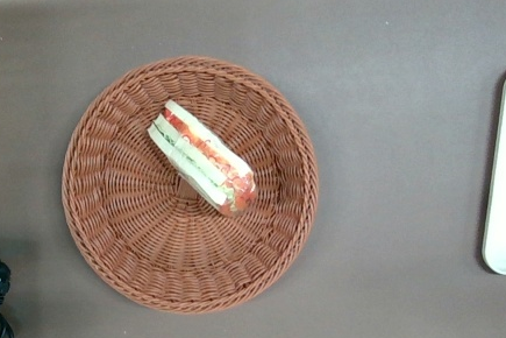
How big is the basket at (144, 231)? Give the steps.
Physical span: about 29.1 cm
Edge pixels: (190, 56), (190, 312)
Apparent span = 312 - 56 = 256 px
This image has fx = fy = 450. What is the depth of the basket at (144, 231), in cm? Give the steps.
Distance from the camera = focal length * physical span / apparent span = 450 * 29.1 / 256 = 51.2 cm
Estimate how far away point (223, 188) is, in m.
0.443
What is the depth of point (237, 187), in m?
0.443
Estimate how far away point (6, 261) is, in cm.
58.7
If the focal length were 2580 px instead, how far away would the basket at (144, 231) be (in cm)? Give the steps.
Distance from the camera = focal length * physical span / apparent span = 2580 * 29.1 / 256 = 293.3 cm
